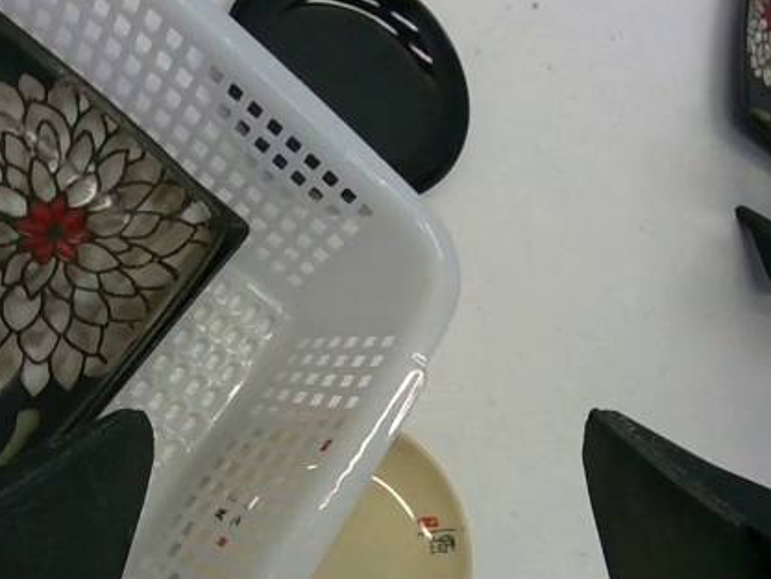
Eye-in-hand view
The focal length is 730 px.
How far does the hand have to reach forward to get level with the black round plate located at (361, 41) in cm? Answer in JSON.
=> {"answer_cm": 32.1}
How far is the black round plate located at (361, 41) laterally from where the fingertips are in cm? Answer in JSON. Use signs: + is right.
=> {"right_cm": -1.2}
